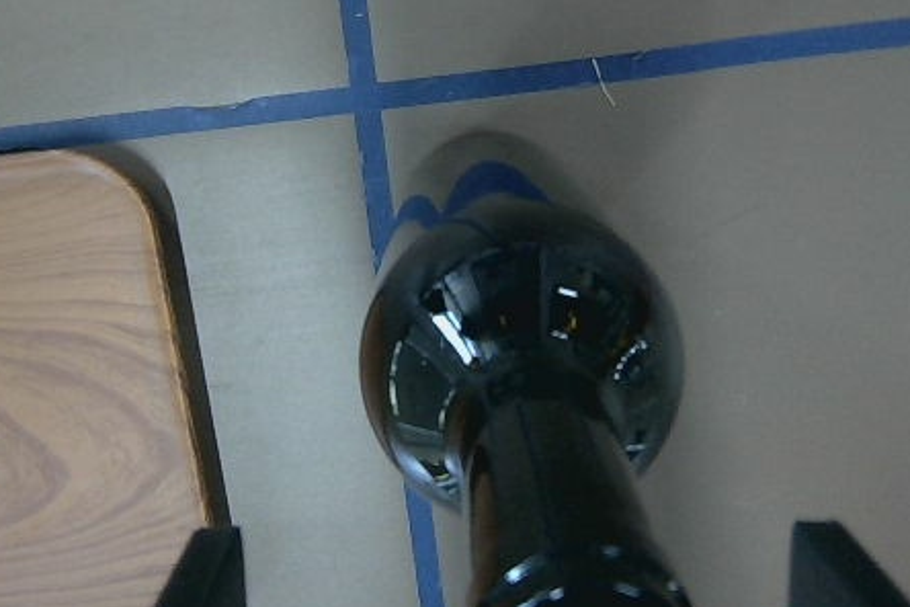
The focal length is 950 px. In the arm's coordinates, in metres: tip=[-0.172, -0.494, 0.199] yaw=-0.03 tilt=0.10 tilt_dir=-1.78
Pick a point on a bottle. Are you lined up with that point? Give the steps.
Bottle: pixel (521, 353)
Spot straight below the gripper: (480, 250)
Offset right in the picture ≈ 0.003 m
Offset up in the picture ≈ 0.023 m (as if seen from straight overhead; perspective puts the point's pixel below the landing spot)
Picture right, in the arm's axes = (cos(yaw), sin(yaw)) = (cos(-0.03), sin(-0.03)) = (1.000, -0.030)
Picture up, in the arm's axes = (-sin(yaw), cos(yaw)) = (0.030, 1.000)
Move = offset right · picture right + offset up · picture up = 0.003 · (1.000, -0.030) + 0.023 · (0.030, 1.000) = (0.004, 0.023) m
Target = tip + move = (-0.172, -0.494) + (0.004, 0.023) = (-0.168, -0.471) m
Distance to move = √(0.004² + 0.023²) = 0.023 m
Lined up (within 0.02 m)? 0.023 ≥ 0.02, so no
